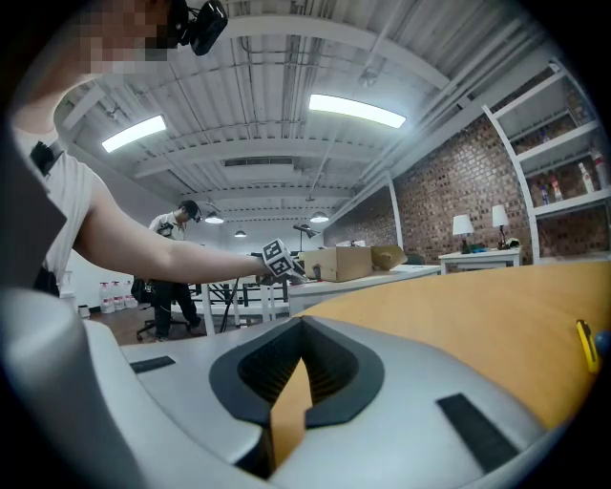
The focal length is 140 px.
| spatial distance the spot at pixel x=283, y=237 to the spot at pixel x=248, y=202 (meters) | 1.57 |
| spatial distance the spot at pixel x=304, y=133 to the spot at pixel x=302, y=172 (meters) | 0.89 |
| spatial distance the spot at pixel x=185, y=177 to the spot at pixel x=268, y=262 (meters) | 3.81 |
| the spot at pixel x=283, y=237 vs the spot at pixel x=185, y=177 nearer camera | spot at pixel x=185, y=177 |
| viewer distance to the spot at pixel x=248, y=202 (meters) | 4.30 |
| depth to the spot at pixel x=268, y=262 (meters) | 0.39 |
| the spot at pixel x=263, y=166 range from camera (meters) | 2.42 |
